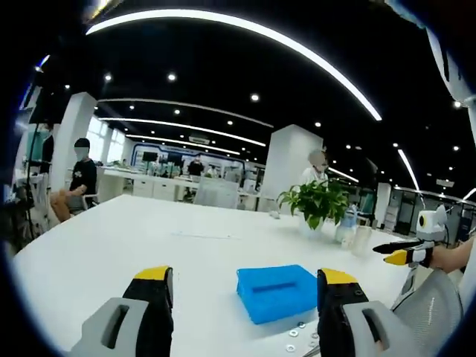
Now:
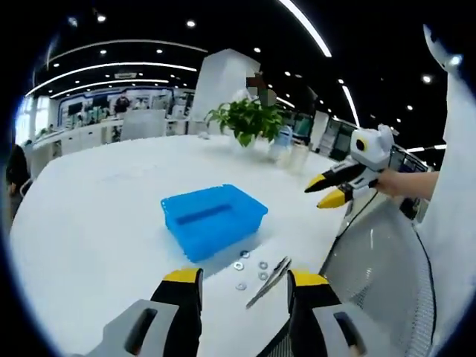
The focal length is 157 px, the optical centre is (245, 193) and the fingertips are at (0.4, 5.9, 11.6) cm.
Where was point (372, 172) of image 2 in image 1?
[429, 242]
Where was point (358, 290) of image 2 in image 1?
out of view
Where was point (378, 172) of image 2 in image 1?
[434, 242]
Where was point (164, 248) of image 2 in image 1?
[232, 312]
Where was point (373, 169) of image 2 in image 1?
[430, 239]
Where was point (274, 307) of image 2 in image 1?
out of view
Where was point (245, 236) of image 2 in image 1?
[305, 310]
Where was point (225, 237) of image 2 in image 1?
[288, 309]
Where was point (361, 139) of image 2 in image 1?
[422, 215]
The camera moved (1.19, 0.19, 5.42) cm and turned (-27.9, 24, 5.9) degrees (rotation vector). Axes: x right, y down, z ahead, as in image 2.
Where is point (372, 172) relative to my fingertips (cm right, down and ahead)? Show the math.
In image 1: (429, 242)
Lens distortion: too large to triangulate
Depth: about 21.1 cm
Right of the camera: about 22.5 cm
Down from the camera: about -3.8 cm
From the fingertips = (right, down, depth) - fingertips = (22.5, -3.8, 21.1) - (0.4, 5.9, 11.6) = (22.1, -9.7, 9.5) cm
If I closed now, would that point be between the fingertips? no
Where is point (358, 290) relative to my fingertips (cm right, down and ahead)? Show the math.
In image 1: out of view, so can't triangulate
Depth: about 17.7 cm
Right of the camera: about 19.3 cm
Down from the camera: about 16.6 cm
From the fingertips = (right, down, depth) - fingertips = (19.3, 16.6, 17.7) - (0.4, 5.9, 11.6) = (18.9, 10.7, 6.1) cm
If I closed now, would that point be between the fingertips? no
